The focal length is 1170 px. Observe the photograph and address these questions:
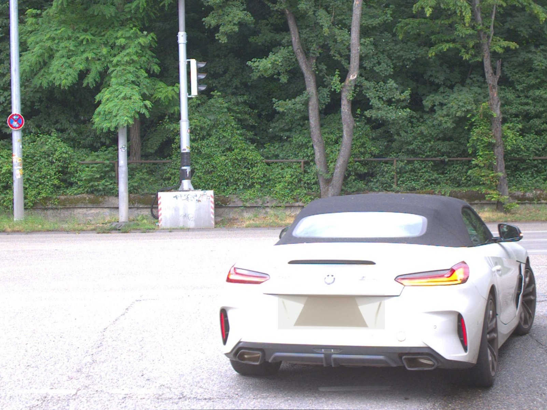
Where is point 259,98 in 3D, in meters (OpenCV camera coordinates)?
(-0.40, -3.10, 34.48)

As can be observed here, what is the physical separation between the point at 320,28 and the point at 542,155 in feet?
24.2

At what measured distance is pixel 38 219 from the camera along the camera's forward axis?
3020cm

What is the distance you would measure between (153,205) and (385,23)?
782cm

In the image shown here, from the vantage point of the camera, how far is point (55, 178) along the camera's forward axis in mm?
31377

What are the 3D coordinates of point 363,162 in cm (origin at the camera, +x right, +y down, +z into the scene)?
(246, -115, 3195)

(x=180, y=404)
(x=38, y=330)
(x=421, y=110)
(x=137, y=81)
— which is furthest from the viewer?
(x=421, y=110)

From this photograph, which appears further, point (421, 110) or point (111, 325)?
point (421, 110)

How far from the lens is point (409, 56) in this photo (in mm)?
32077

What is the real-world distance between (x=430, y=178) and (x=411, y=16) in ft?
19.0

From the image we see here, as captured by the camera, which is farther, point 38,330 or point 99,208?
point 99,208

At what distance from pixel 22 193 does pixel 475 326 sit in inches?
996

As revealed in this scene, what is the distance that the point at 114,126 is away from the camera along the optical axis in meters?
30.0

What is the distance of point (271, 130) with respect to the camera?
34.9m

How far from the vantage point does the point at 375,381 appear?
7.90m

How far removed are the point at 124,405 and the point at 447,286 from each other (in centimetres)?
226

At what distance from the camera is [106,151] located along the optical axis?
3175 cm

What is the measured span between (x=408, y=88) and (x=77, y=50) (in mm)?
9010

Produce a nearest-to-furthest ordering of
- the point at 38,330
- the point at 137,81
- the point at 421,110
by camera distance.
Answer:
the point at 38,330, the point at 137,81, the point at 421,110

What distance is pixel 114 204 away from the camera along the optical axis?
31.2 metres

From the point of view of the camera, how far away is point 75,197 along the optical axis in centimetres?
3129

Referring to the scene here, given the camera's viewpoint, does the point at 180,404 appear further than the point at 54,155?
No

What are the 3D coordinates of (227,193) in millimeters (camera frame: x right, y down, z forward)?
(-1236, -308, 31507)
